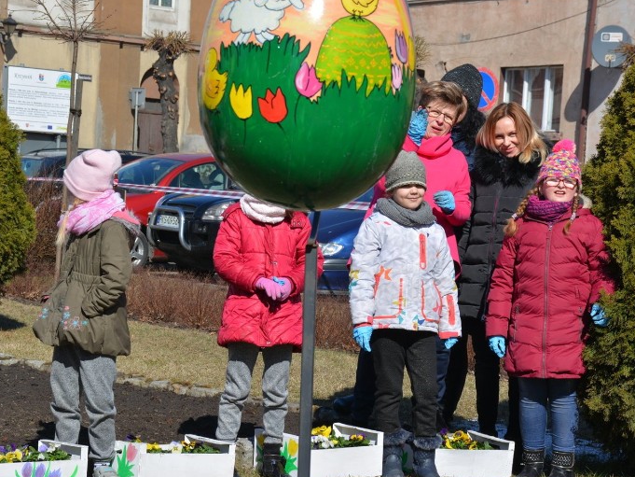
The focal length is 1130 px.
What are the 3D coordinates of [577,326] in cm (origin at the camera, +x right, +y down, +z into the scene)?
(133, 45, 583)

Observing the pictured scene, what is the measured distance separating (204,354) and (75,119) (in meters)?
4.25

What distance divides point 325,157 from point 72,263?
2865 mm

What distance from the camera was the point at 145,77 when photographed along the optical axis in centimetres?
3597

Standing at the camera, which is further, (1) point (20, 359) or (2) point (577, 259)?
(1) point (20, 359)

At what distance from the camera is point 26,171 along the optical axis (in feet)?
58.2

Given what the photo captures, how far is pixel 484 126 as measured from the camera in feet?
21.1

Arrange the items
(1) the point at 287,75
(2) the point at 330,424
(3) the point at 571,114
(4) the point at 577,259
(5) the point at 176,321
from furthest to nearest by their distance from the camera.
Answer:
(3) the point at 571,114 → (5) the point at 176,321 → (2) the point at 330,424 → (4) the point at 577,259 → (1) the point at 287,75

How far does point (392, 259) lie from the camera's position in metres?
5.84

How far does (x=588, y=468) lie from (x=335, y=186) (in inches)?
150

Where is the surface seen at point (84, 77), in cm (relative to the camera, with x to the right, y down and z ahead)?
(-240, -166, 1165)

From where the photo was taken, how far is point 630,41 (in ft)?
81.6

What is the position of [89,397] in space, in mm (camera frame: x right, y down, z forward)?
(-1104, 766, 5469)

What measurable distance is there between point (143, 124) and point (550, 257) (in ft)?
102

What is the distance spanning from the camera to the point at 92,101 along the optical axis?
34.6m

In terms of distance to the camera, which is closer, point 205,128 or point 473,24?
point 205,128

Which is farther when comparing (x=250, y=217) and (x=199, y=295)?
(x=199, y=295)

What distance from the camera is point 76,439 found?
565 cm

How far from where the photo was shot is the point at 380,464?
5922 mm

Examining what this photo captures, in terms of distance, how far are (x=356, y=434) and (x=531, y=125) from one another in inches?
77.5

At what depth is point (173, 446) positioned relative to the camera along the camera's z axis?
5644 millimetres

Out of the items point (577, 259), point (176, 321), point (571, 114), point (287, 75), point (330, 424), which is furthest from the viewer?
point (571, 114)

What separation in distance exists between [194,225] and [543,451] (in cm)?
883
